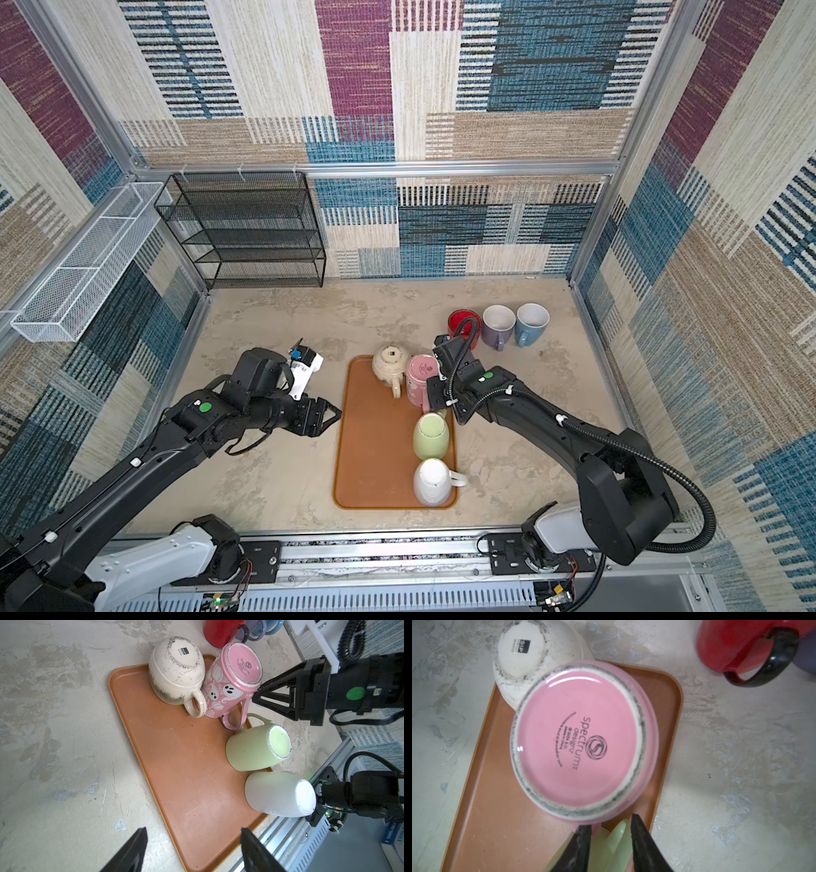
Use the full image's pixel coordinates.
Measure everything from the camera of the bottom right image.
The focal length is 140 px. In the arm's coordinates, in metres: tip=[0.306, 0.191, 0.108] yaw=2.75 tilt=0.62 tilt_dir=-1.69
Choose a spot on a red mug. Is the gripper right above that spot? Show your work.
Red mug: at (735, 646)
Going straight down, the gripper lands at: (623, 795)
Gap right in the picture ≈ 0.112 m
Gap up in the picture ≈ 0.140 m
Picture right, in the arm's axes = (cos(yaw), sin(yaw)) = (cos(2.75), sin(2.75)) = (-0.924, 0.382)
Picture up, in the arm's axes = (-sin(yaw), cos(yaw)) = (-0.382, -0.924)
Move = gap right × picture right + gap up × picture up = 0.112 × (-0.924, 0.382) + 0.140 × (-0.382, -0.924) = (-0.157, -0.087) m
Target = tip + move = (0.306, 0.191) + (-0.157, -0.087) = (0.149, 0.104) m
Distance to move = √((-0.157)² + (-0.087)²) = 0.179 m
Lined up (within 0.02 m)? 0.179 ≥ 0.02, so no
